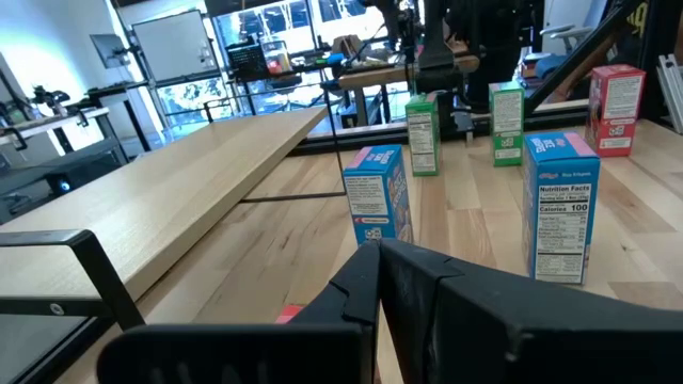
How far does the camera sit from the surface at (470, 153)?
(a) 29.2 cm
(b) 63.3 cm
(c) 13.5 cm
(b)

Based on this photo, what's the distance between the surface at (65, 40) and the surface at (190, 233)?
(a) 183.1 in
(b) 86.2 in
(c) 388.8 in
(a)

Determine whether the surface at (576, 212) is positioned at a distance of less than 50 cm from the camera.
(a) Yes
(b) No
(a)

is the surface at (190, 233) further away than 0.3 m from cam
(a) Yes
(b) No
(b)

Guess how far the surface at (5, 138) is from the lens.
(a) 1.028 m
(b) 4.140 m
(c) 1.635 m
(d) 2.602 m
(d)

